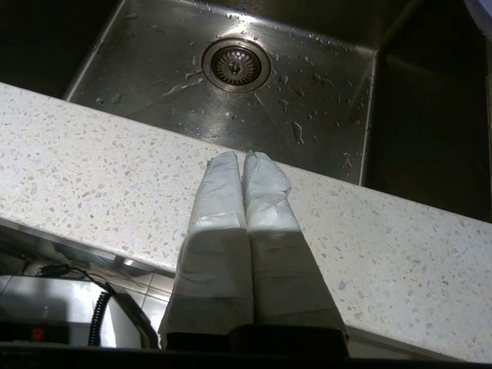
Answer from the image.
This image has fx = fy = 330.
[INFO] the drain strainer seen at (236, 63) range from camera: 584 millimeters
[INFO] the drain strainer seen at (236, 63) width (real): 121 millimeters
